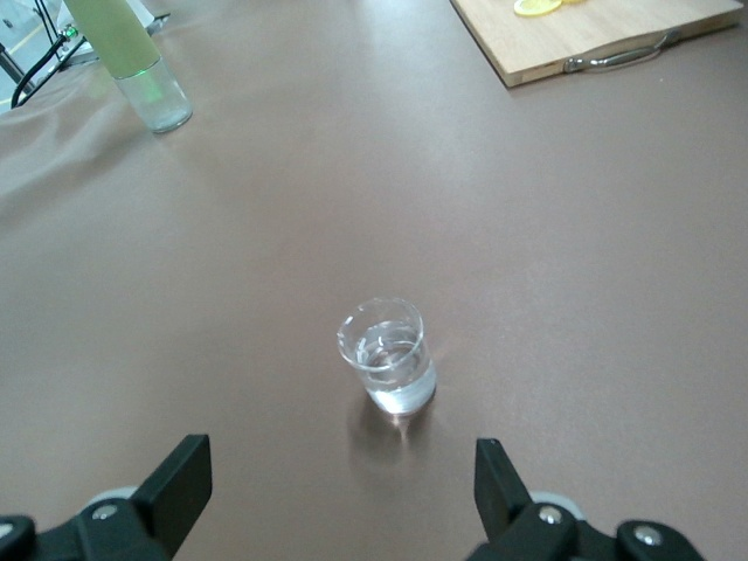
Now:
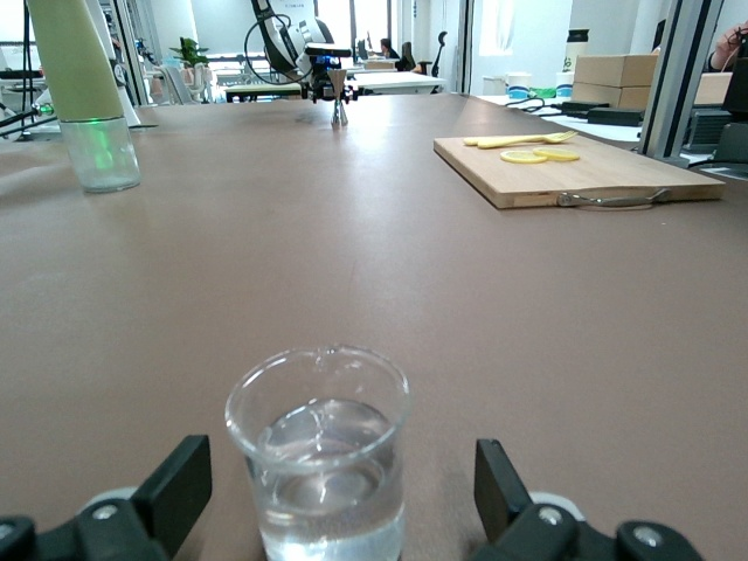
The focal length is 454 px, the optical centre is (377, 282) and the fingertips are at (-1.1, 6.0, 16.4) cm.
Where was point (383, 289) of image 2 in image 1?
[414, 206]
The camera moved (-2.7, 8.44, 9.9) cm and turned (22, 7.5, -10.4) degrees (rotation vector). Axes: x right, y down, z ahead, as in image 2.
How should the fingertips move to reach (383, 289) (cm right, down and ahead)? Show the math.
In image 1: (414, 206)
Lens distortion: small
With the camera's turn undone = (414, 206) rotated by (-22, -7.5, 10.4) degrees = (351, 384)
Parallax in y = 384 − 289 = 95 px
Pixels from centre = 384 − 282 = 102 px
Depth = (focal length × move down − pixels from centre × move ahead) / parallax = (454 × 8.44 − 102 × 9.9) / 95 = (3831.76 − 1009.8) / 95 = 2821.96 / 95 = 29.7 cm
Right of the camera = (x − centre x) × depth / focal length = (383 − 377) × 29.7 / 454 = 0.4 cm
Down from the camera = (y − centre y) × depth / focal length = (289 − 282) × 29.7 / 454 = 0.5 cm
Offset = (right, down, depth) − fingertips = (0.4, 0.5, 29.7) − (-1.1, 6.0, 16.4) = (1.5, -5.5, 13.3) cm
Between the fingers? no
